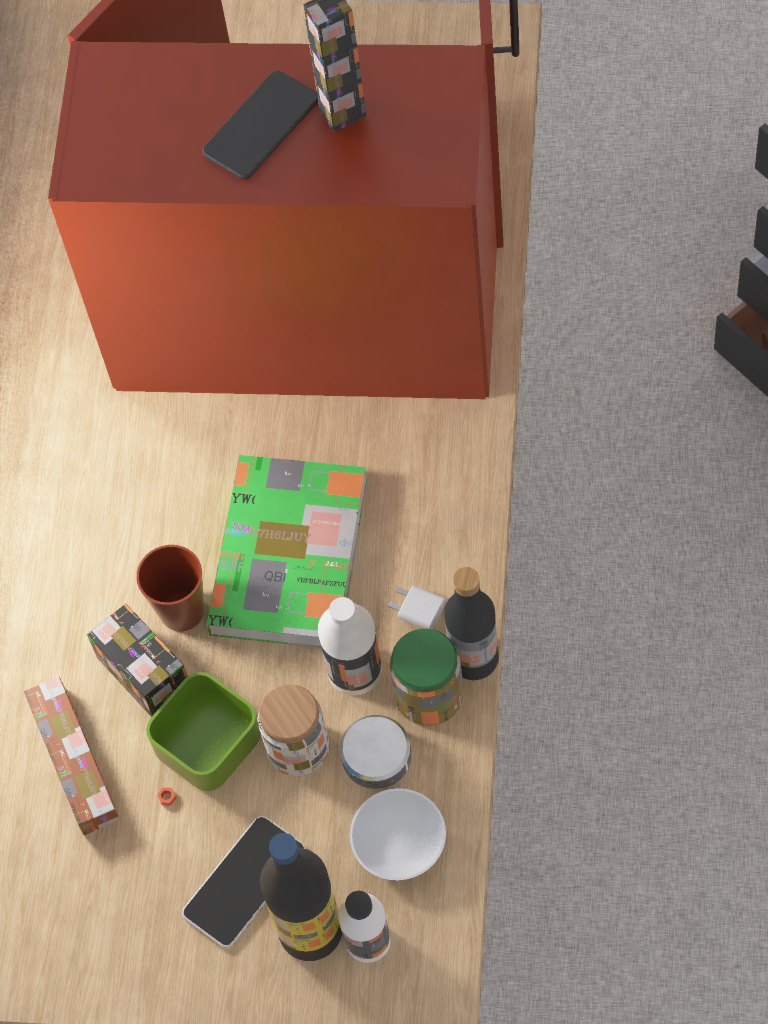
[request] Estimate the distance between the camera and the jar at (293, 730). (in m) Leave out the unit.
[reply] 2.93
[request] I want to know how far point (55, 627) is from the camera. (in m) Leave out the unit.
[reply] 3.14
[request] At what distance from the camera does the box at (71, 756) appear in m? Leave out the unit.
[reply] 3.02
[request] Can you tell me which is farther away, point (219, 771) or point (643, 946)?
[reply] point (643, 946)
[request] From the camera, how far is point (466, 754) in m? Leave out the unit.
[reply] 3.03
